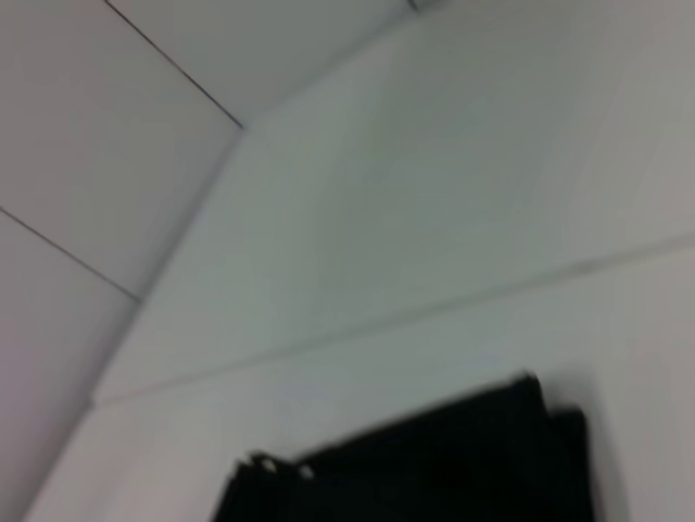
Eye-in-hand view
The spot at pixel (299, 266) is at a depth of 671 mm.
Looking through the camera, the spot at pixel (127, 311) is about 980 mm away.
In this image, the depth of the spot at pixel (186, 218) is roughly 1084 mm.
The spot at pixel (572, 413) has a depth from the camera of 336 mm.
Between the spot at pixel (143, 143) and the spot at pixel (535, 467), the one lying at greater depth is the spot at pixel (143, 143).
